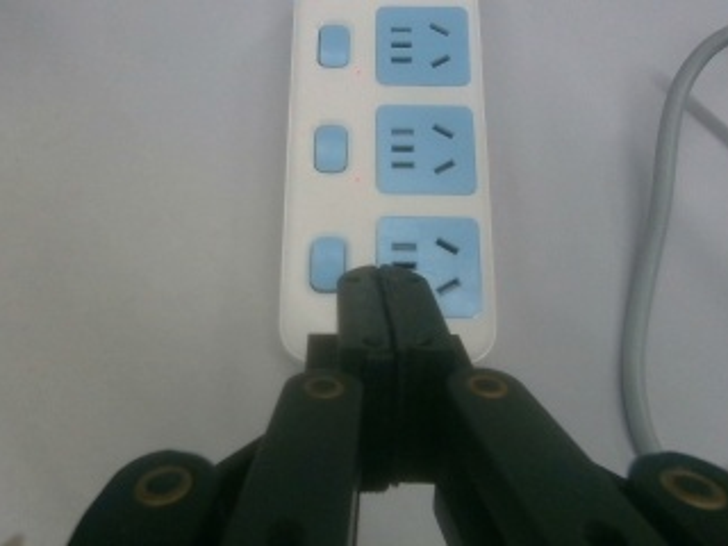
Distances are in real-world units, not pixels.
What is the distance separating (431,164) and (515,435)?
0.410 feet

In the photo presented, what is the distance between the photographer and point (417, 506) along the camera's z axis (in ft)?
0.58

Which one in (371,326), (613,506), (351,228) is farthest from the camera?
(351,228)

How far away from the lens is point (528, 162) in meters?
0.21

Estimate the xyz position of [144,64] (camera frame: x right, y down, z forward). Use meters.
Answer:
(-0.097, -0.092, 0.211)

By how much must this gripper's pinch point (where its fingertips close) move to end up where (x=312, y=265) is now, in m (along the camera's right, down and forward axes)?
(-0.019, -0.009, 0.051)

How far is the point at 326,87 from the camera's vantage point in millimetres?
181

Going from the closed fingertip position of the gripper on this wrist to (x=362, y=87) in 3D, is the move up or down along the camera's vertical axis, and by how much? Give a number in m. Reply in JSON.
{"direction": "up", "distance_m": 0.074}

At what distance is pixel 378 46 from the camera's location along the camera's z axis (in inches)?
7.27

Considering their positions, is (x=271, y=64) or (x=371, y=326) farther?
(x=271, y=64)

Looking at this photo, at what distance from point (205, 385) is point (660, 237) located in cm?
18.3

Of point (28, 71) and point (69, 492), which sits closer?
point (69, 492)

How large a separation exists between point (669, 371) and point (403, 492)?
109 millimetres

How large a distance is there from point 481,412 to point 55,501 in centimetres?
17.4

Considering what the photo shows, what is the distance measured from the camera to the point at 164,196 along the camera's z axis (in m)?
0.20

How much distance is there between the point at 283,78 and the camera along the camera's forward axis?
0.21 meters

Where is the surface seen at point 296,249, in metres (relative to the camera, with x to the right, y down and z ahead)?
(-0.023, -0.008, 0.166)

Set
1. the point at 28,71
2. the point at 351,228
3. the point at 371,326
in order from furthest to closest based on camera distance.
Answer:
1. the point at 28,71
2. the point at 351,228
3. the point at 371,326

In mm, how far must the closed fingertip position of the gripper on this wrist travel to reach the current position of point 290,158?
83

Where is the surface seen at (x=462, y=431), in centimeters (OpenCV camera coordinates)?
(1.3, 2.1, 6.8)

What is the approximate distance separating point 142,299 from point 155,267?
0.01 meters

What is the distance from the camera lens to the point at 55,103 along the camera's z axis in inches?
8.08

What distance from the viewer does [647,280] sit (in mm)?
194

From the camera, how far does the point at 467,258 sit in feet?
0.55

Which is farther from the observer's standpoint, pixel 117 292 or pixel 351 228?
pixel 117 292

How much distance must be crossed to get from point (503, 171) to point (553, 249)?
0.04 m

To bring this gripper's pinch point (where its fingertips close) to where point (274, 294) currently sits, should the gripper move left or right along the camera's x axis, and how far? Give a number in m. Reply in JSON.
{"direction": "left", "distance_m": 0.037}
